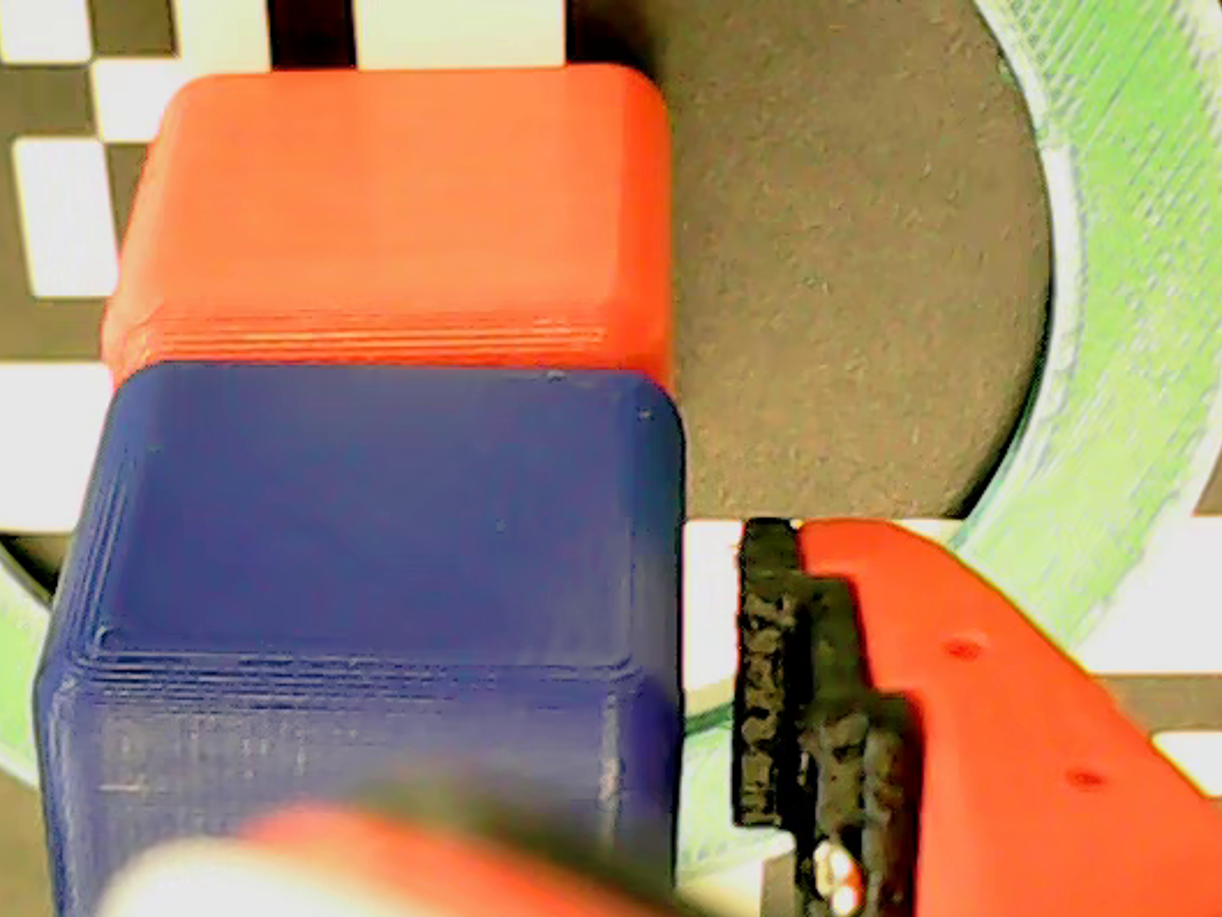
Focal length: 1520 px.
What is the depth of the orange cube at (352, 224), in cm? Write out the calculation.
Physical size ≈ 2.6 cm
Edge pixels: (130, 224), (669, 226)
Size in pixels = √((669 − 130)² + (226 − 224)²) = 539 px
Depth = focal length × physical size ÷ size in pixels = 1520 × 2.6 ÷ 539 = 7.3 cm
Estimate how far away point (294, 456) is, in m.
0.061
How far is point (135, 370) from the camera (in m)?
0.065
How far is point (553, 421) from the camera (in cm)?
6.3
